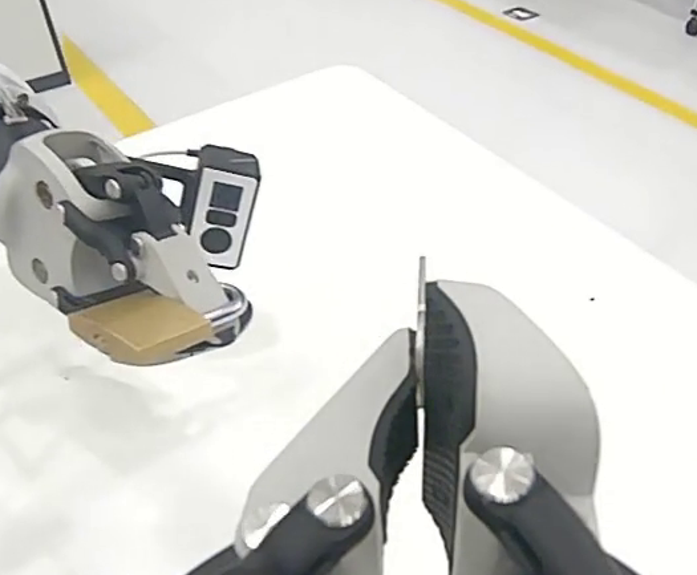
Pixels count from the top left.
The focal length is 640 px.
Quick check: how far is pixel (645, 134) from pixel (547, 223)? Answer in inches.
66.2

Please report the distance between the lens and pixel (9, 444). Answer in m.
0.399

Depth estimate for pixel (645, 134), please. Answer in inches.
76.7

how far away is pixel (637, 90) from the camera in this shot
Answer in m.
2.145

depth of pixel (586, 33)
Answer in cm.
245.2

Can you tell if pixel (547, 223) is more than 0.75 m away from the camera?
no

